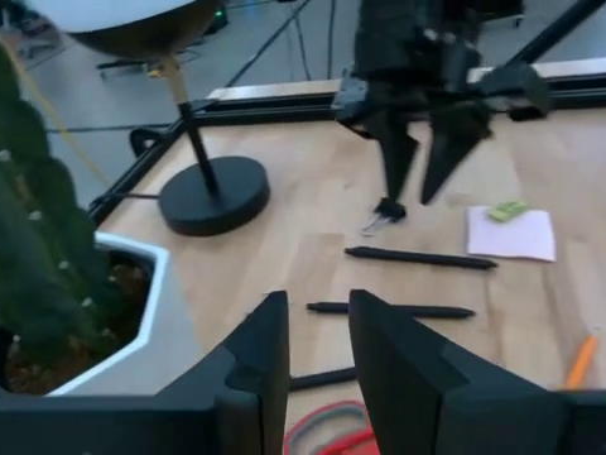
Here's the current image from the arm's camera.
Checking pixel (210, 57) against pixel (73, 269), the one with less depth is pixel (73, 269).
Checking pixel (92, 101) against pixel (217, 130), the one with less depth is pixel (217, 130).
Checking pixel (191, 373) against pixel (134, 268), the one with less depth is pixel (191, 373).
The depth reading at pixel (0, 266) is 19.2 cm.
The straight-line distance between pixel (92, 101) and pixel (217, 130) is 372.1 cm.
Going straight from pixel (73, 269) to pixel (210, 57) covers 426.3 cm.
